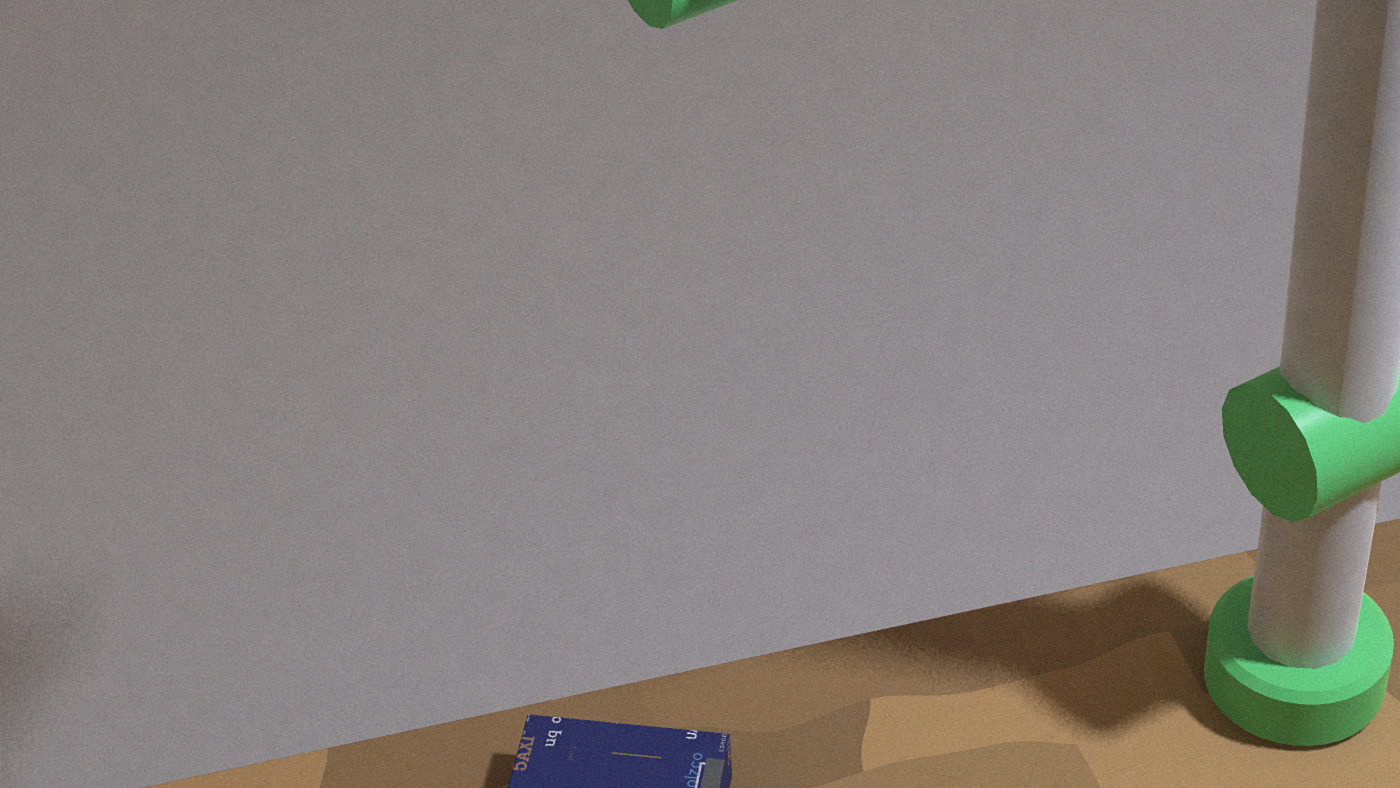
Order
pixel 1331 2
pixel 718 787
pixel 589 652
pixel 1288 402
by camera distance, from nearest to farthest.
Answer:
pixel 1331 2
pixel 1288 402
pixel 718 787
pixel 589 652

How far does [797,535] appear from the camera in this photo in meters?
2.453

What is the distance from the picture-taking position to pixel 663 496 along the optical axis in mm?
2496

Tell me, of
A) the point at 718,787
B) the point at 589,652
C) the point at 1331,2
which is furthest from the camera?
the point at 589,652

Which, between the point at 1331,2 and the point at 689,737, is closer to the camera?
the point at 1331,2

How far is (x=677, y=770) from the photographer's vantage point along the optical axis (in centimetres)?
117.5

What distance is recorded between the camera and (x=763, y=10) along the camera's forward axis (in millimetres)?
3027

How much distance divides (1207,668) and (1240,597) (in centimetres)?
3.4

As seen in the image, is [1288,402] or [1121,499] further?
[1121,499]

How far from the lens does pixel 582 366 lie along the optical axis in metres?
2.626

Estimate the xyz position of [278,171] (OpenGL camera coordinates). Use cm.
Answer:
(-42.9, 22.7, -286.1)

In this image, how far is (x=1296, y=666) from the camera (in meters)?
1.192

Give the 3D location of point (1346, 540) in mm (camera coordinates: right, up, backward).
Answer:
(262, -59, -1140)

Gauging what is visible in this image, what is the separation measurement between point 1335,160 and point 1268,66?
1.948 meters

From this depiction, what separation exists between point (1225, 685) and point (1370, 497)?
0.120m

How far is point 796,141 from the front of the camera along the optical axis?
285.8 cm

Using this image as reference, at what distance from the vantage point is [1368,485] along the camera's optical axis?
3.650 feet

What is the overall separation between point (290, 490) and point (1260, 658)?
1.459m

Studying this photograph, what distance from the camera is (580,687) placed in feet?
7.668

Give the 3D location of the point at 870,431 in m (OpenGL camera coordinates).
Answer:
(0.154, -0.034, -2.544)

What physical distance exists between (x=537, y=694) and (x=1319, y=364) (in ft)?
4.382

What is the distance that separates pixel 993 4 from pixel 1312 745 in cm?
190.3

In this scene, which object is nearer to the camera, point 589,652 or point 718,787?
point 718,787
